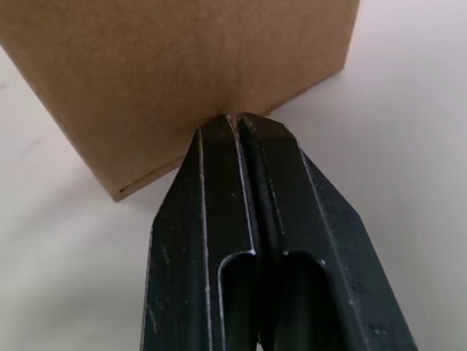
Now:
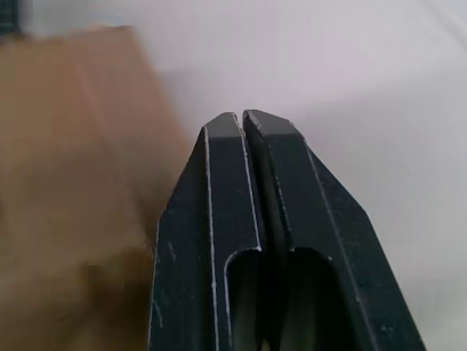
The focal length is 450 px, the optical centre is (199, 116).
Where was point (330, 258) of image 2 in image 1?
on the gripper
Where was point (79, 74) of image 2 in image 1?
out of view
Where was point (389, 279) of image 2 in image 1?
on the gripper
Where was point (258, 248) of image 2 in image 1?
on the gripper
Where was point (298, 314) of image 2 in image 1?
on the gripper
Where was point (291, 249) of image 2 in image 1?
on the gripper
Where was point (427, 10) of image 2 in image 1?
out of view
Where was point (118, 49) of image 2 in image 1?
out of view
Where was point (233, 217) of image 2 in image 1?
on the gripper
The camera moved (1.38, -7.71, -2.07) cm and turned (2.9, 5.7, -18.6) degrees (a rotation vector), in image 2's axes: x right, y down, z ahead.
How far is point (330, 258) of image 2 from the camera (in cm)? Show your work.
In image 1: it moves with the camera, so can't triangulate
Depth by eye: about 5.9 cm
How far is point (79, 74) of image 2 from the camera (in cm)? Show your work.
In image 1: out of view, so can't triangulate
Depth by eye: about 11.5 cm
